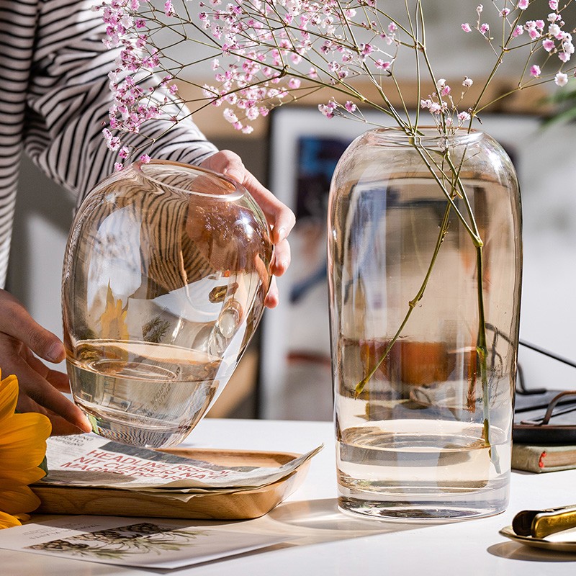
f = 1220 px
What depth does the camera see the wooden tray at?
91.6 cm
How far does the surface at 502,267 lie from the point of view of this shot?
90.6 cm
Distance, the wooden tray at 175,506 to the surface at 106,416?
8.9 cm
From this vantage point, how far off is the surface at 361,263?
90.5 cm
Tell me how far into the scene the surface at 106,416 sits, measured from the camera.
89.1 cm
